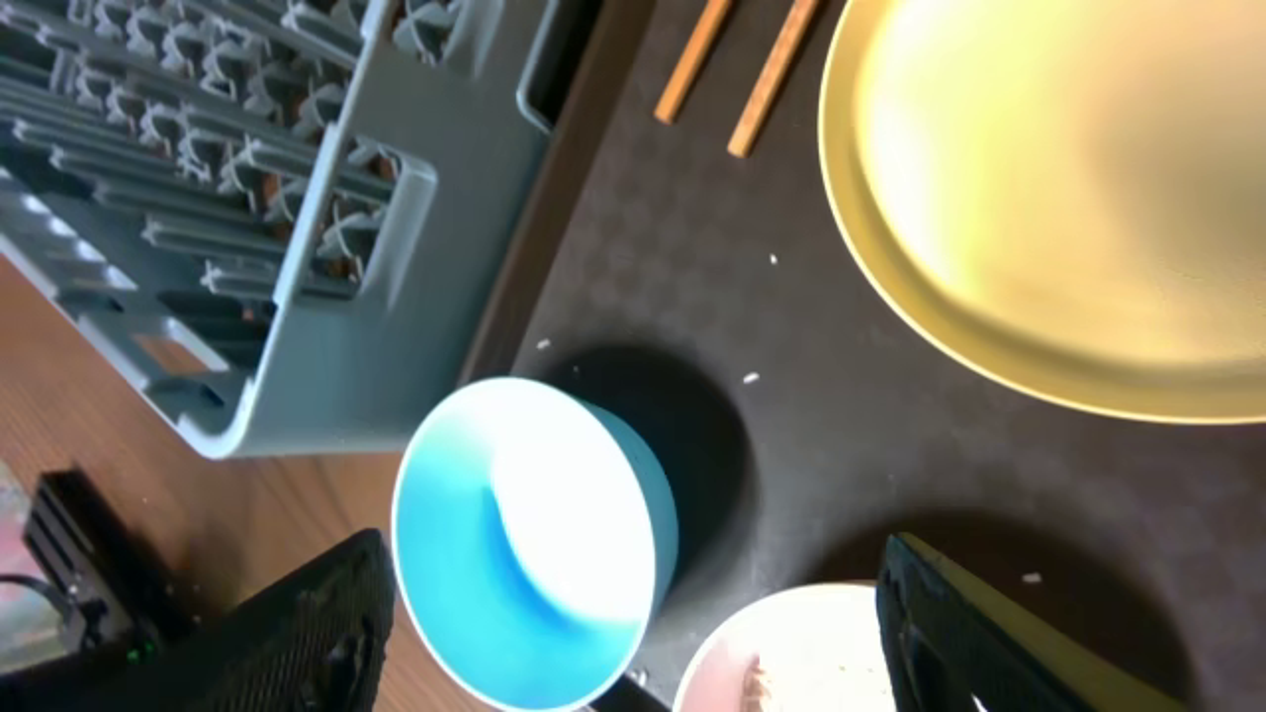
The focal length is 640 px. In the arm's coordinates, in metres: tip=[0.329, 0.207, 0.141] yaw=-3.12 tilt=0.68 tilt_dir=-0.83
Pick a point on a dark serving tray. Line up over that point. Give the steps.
Dark serving tray: at (827, 453)
Where the gripper would land: (826, 478)
Error right in the picture: about 0.001 m
Error up in the picture: about 0.009 m
Picture right, in the arm's axes = (cos(yaw), sin(yaw)) = (cos(-3.12), sin(-3.12)) = (-1.000, -0.022)
Picture up, in the arm's axes = (-sin(yaw), cos(yaw)) = (0.022, -1.000)
Move = error right * picture right + error up * picture up = 0.001 * (-1.000, -0.022) + 0.009 * (0.022, -1.000) = (-0.001, -0.009) m
New position = tip + move = (0.329, 0.207) + (-0.001, -0.009) = (0.328, 0.198) m
Length of the move = sqrt((-0.001)^2 + (-0.009)^2) = 0.009 m
Lined up before the move (within 0.02 m)? 0.009 < 0.02, so yes
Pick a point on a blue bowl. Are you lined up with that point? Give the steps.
Blue bowl: at (535, 515)
Where the gripper would land: (826, 478)
Error right in the picture: about -0.124 m
Error up in the picture: about -0.023 m
Picture right, in the arm's axes = (cos(yaw), sin(yaw)) = (cos(-3.12), sin(-3.12)) = (-1.000, -0.022)
Picture up, in the arm's axes = (-sin(yaw), cos(yaw)) = (0.022, -1.000)
Move = error right * picture right + error up * picture up = -0.124 * (-1.000, -0.022) + (-0.023) * (0.022, -1.000) = (0.123, 0.026) m
New position = tip + move = (0.329, 0.207) + (0.123, 0.026) = (0.452, 0.233) m
Length of the move = sqrt(0.123^2 + 0.026^2) = 0.126 m
Lined up (within 0.02 m)? 0.126 >= 0.02, so no
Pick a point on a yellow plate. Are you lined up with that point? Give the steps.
Yellow plate: at (1043, 127)
Where the gripper would land: (826, 478)
Error right in the picture: about 0.068 m
Error up in the picture: about 0.112 m
Picture right, in the arm's axes = (cos(yaw), sin(yaw)) = (cos(-3.12), sin(-3.12)) = (-1.000, -0.022)
Picture up, in the arm's axes = (-sin(yaw), cos(yaw)) = (0.022, -1.000)
Move = error right * picture right + error up * picture up = 0.068 * (-1.000, -0.022) + 0.112 * (0.022, -1.000) = (-0.066, -0.113) m
New position = tip + move = (0.329, 0.207) + (-0.066, -0.113) = (0.263, 0.094) m
Length of the move = sqrt((-0.066)^2 + (-0.113)^2) = 0.131 m
Lined up (within 0.02 m)? 0.131 >= 0.02, so no
